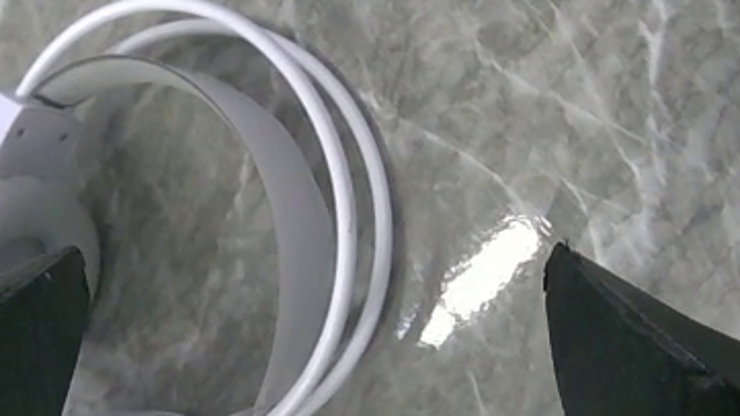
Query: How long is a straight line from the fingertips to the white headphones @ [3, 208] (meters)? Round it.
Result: Around 0.22 meters.
